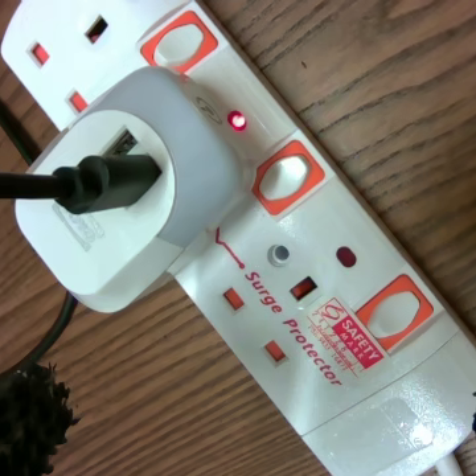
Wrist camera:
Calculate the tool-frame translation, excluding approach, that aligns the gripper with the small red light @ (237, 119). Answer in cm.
Left: 1.4 cm; up: 4.8 cm.

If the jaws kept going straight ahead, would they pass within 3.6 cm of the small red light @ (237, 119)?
Nope.

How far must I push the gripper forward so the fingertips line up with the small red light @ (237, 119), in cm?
6.5 cm.

